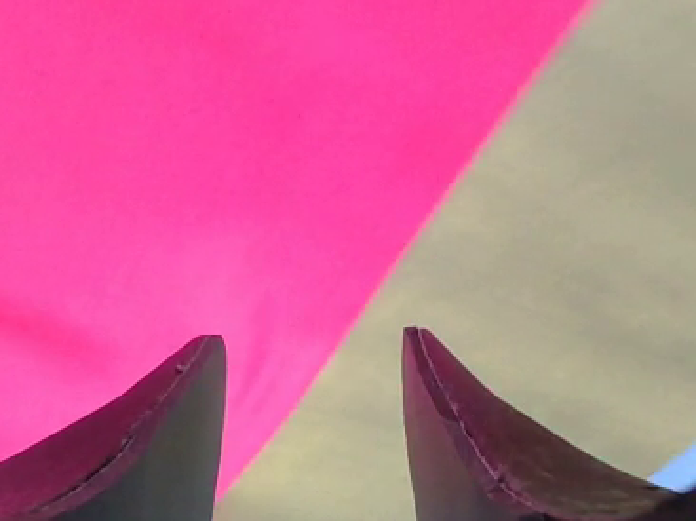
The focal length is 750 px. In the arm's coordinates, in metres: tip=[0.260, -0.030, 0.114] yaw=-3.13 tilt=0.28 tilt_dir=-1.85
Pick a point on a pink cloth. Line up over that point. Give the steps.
Pink cloth: pixel (113, 73)
Going straight down, the gripper lands at: (295, 147)
Error right in the picture ≈ -0.049 m
Error up in the picture ≈ 0.026 m
Picture right, in the arm's axes = (cos(yaw), sin(yaw)) = (cos(-3.13), sin(-3.13)) = (-1.000, -0.012)
Picture up, in the arm's axes = (-sin(yaw), cos(yaw)) = (0.012, -1.000)
Move = error right × picture right + error up × picture up = -0.049 × (-1.000, -0.012) + 0.026 × (0.012, -1.000) = (0.049, -0.025) m
New position = tip + move = (0.260, -0.030) + (0.049, -0.025) = (0.309, -0.055) m
Distance to move = √(0.049² + (-0.025)²) = 0.055 m
Lined up already (within 0.02 m)? 0.055 ≥ 0.02, so no
